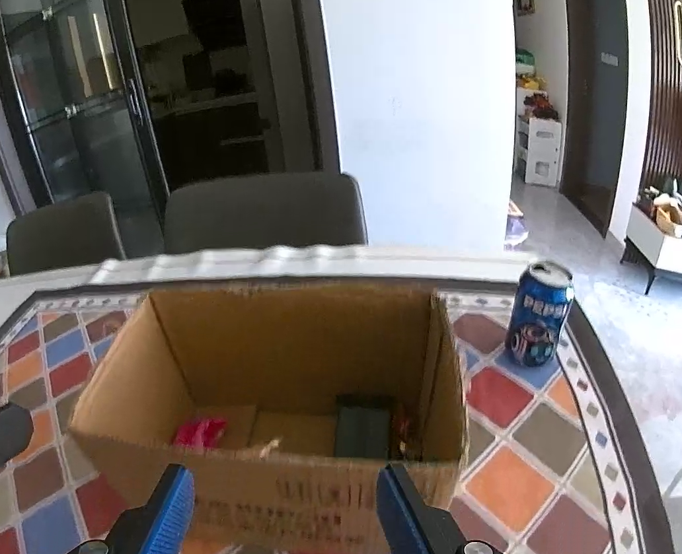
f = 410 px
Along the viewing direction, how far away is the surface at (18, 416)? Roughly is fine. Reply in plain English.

Around 0.10 m.

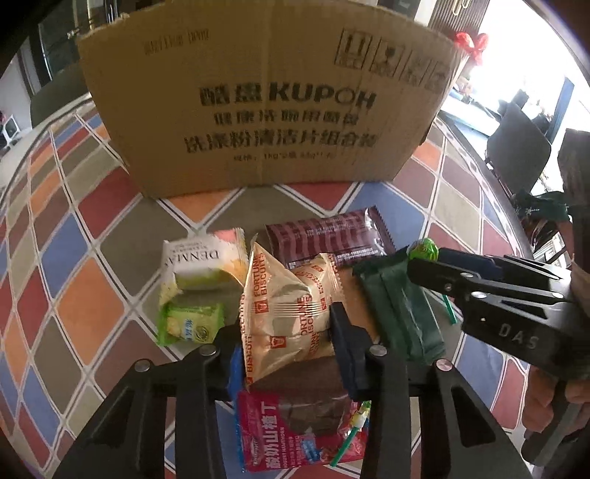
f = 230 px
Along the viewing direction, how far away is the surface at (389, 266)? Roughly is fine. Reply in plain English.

Around 0.15 m.

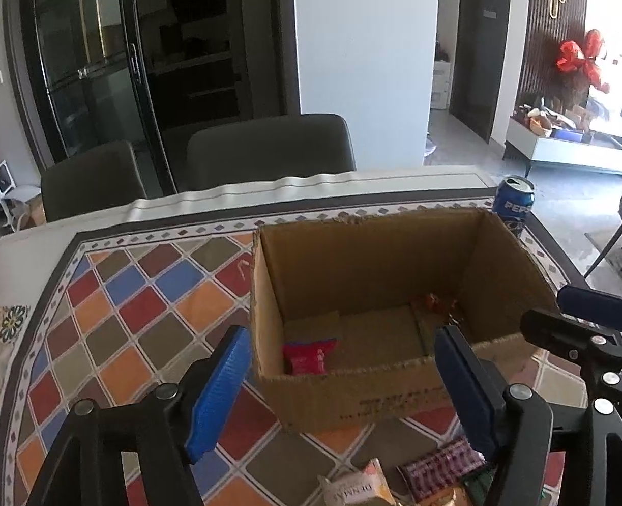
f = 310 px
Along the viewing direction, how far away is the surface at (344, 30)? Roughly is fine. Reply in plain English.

Around 1.01 m.

